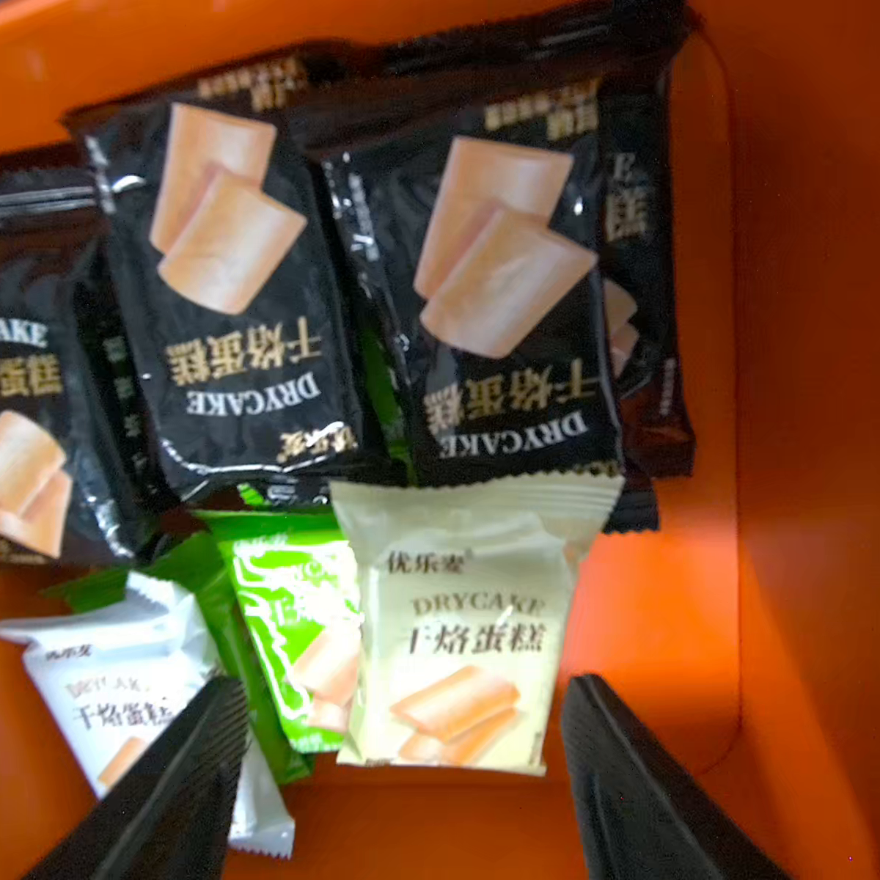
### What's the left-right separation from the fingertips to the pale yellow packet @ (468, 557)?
right by 11 millimetres

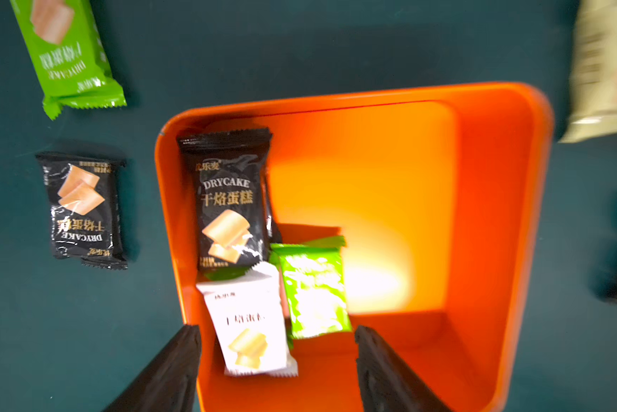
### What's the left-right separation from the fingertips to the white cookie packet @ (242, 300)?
left by 24 millimetres

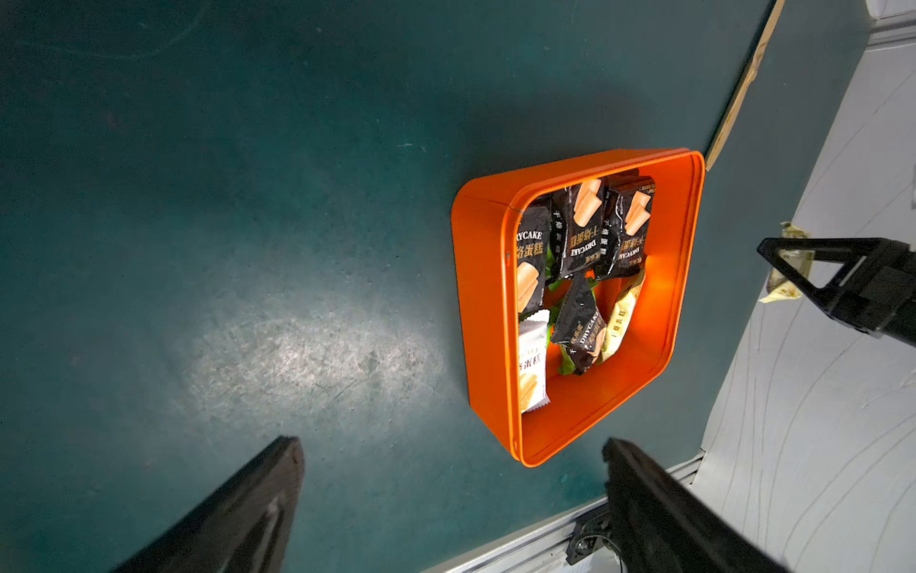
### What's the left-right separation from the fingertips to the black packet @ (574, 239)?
right by 80 millimetres

